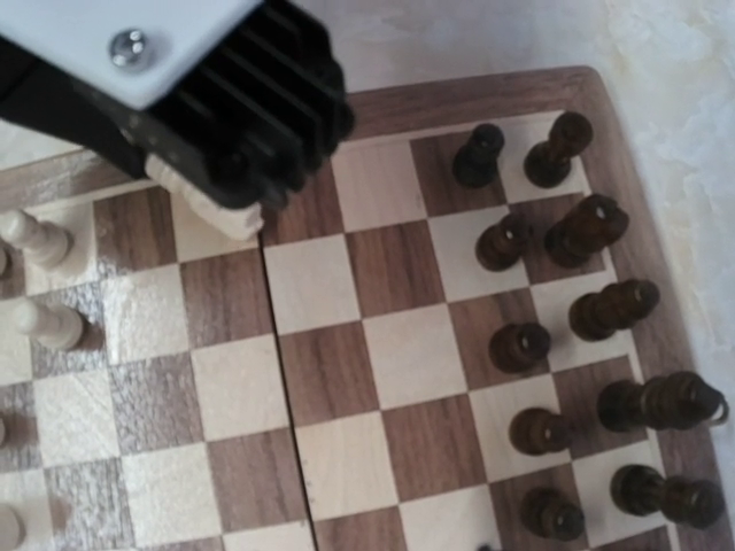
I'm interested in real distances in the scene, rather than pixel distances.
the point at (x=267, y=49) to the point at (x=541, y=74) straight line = 162 mm
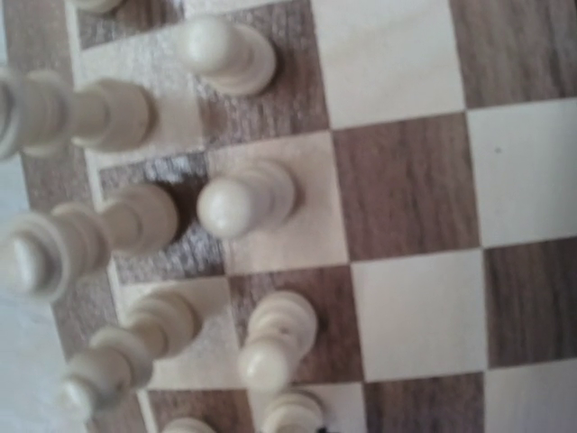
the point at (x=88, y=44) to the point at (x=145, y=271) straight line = 60 mm
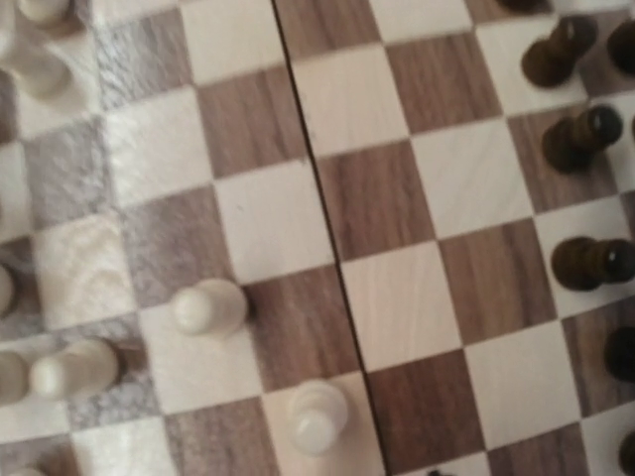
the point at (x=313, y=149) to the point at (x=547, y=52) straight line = 72 mm
